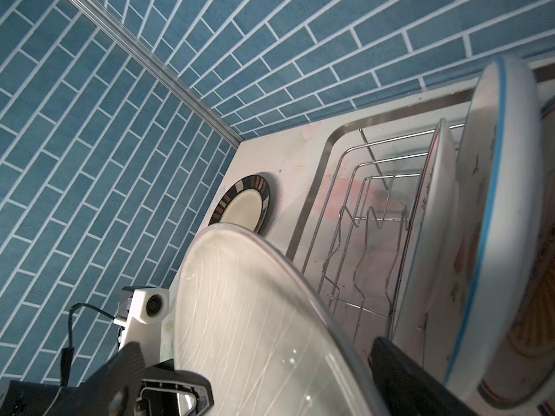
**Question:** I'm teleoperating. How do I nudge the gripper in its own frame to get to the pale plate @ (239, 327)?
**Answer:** left by 0.7 cm; down by 3.1 cm; forward by 3.7 cm

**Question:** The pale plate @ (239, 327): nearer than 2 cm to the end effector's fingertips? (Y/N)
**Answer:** N

